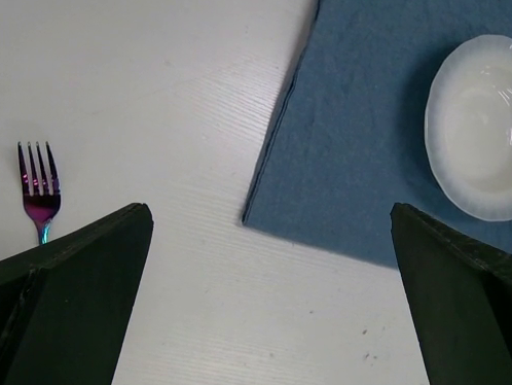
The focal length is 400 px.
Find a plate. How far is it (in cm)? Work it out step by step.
Position in the image: (494, 130)
Edges: (494, 35), (494, 220)
Size in the image = 220 - 35 = 185 px
Physical size ~ 20.5 cm
Depth = focal length * physical size / size in the image = 400 * 20.5 / 185 = 44.3 cm
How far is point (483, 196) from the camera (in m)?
0.445
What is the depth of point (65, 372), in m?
0.092
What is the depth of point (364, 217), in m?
0.427
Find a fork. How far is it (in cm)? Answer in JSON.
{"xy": [41, 195], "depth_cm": 31.8}
